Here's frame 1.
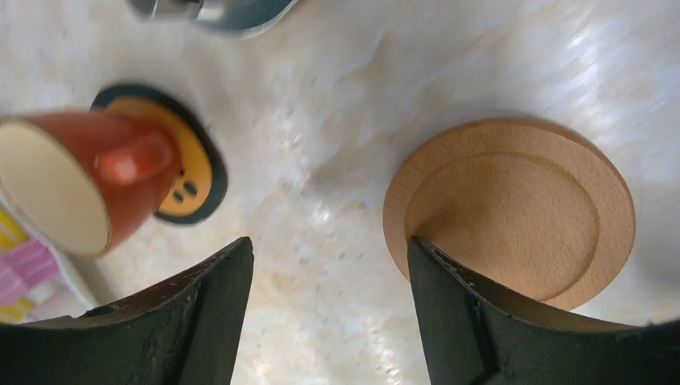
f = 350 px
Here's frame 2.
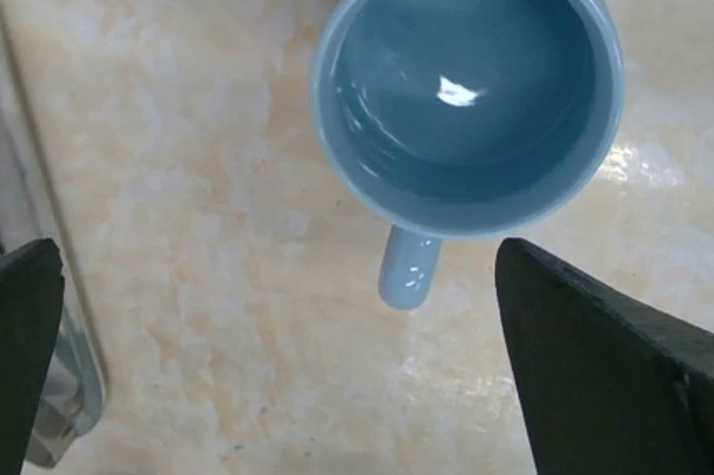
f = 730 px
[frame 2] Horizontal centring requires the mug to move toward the left.
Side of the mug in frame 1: left.
